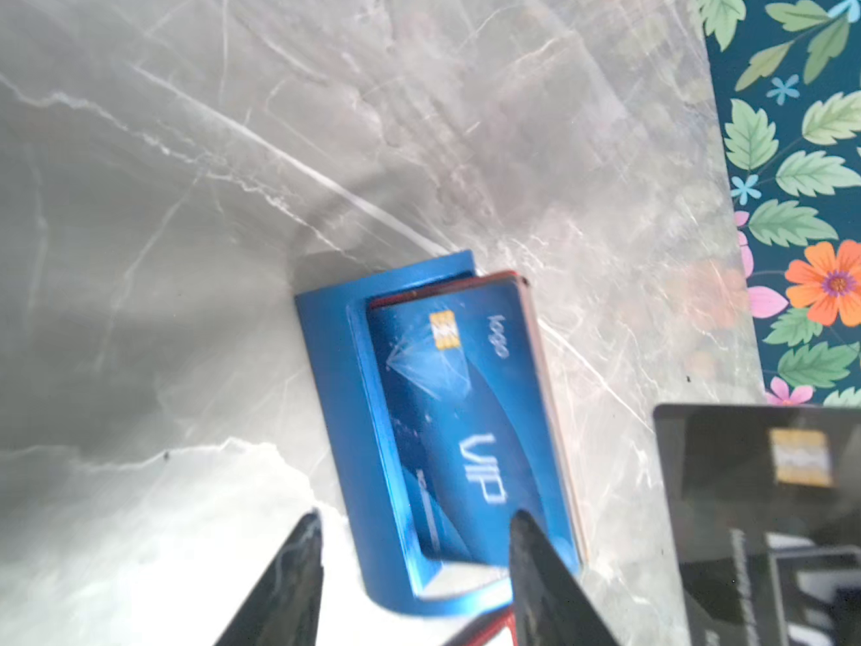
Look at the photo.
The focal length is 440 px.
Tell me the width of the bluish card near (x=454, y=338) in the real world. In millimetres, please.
About 50 mm.
